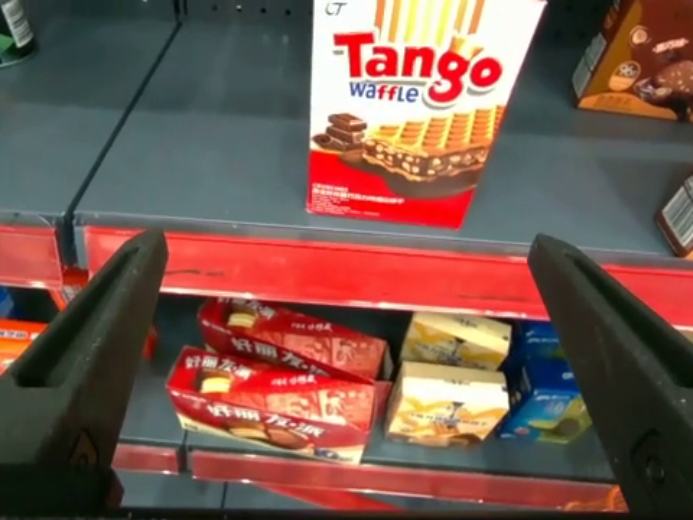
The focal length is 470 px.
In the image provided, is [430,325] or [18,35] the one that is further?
[430,325]

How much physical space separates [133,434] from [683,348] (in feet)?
2.23

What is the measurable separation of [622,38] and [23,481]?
45.4 cm

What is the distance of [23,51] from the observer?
40.3 cm

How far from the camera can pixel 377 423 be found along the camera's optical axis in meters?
0.66

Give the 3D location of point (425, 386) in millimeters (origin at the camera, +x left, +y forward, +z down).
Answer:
(-91, 558, 148)

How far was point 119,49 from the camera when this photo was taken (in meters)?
0.43

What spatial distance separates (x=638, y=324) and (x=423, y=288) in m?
0.22

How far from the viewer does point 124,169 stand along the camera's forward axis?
324 millimetres

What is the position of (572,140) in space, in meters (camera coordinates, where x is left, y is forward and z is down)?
(-0.182, 0.392, -0.096)

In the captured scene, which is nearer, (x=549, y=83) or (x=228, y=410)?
(x=549, y=83)

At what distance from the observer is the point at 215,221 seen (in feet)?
0.98

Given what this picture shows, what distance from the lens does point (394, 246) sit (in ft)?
0.99

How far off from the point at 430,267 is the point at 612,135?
221 millimetres

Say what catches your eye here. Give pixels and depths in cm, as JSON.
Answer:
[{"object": "wafer box", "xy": [415, 107], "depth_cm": 24.6}]

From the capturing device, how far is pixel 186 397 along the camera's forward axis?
562mm

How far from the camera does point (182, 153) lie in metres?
0.34

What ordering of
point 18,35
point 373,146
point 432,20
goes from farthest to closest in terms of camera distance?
point 18,35 → point 373,146 → point 432,20
